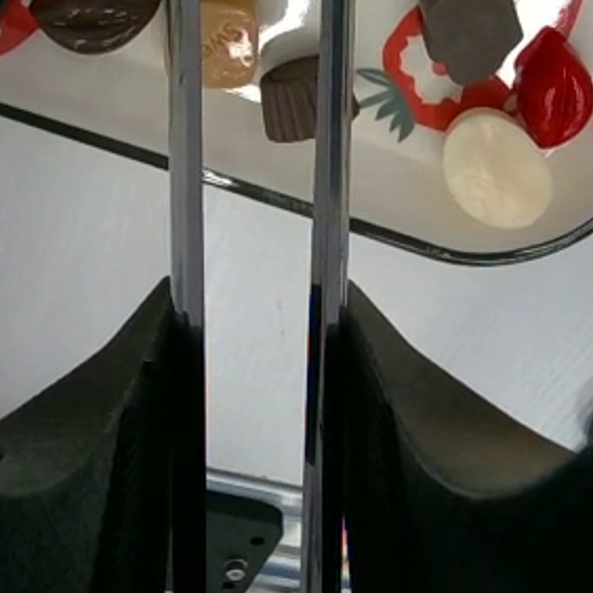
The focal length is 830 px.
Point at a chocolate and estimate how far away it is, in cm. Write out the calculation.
Position in the image: (472, 26)
Opposite edges: (422, 34), (515, 16)
Span in the image = √((515 − 422)² + (34 − 16)²) = 95 px
True span ≈ 2.3 cm
Distance from the camera = focal length × true span / span in the image = 830 × 2.3 / 95 = 20.1 cm
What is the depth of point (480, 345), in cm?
29.8
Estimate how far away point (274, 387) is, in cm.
31.2
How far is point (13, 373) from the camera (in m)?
0.307
